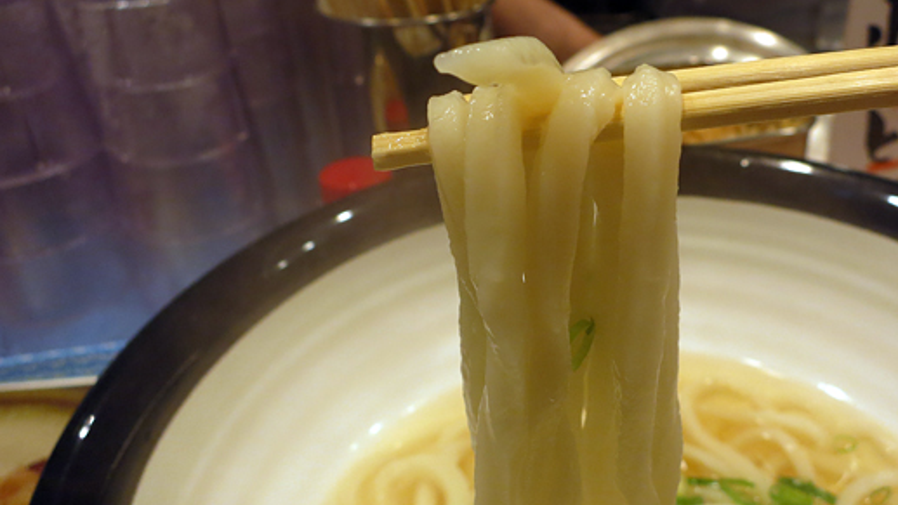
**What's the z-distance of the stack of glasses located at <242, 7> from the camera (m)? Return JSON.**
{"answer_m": 0.52}

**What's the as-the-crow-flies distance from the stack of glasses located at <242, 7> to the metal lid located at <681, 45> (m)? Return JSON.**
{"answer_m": 0.30}

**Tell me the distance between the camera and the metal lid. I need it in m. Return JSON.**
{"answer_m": 0.62}

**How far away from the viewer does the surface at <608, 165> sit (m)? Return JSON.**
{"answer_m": 0.28}

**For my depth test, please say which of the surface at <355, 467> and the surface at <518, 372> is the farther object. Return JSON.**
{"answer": "surface at <355, 467>"}

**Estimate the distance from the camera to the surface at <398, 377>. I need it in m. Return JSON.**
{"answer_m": 0.43}

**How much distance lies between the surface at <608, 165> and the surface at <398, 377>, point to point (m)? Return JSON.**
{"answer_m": 0.21}

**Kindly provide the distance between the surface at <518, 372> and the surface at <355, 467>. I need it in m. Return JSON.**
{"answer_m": 0.17}

